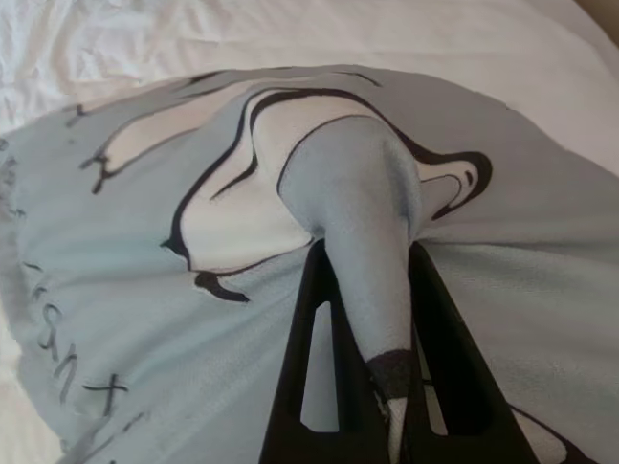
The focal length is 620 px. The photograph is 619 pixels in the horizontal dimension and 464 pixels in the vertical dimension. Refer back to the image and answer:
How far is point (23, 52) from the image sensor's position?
3.276 ft

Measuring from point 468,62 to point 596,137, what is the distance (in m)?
0.18

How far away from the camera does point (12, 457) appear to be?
0.63m

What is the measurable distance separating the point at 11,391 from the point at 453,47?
0.67 metres

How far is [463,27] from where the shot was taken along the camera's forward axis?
2.676 feet

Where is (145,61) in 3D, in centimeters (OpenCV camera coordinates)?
(-23.8, -24.6, 91.7)

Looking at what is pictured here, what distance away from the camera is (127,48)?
94.2 centimetres

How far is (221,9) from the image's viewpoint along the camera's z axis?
0.95m

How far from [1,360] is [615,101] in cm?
76.1

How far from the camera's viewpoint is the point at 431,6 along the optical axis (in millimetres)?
849

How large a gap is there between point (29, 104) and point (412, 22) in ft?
1.84

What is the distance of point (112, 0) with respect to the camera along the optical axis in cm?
101.6

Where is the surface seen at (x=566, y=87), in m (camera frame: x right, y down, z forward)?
(0.303, -0.170, 0.731)

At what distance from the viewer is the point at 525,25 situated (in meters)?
0.79

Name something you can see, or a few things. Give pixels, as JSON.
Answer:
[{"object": "penguin pillow", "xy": [368, 232]}]
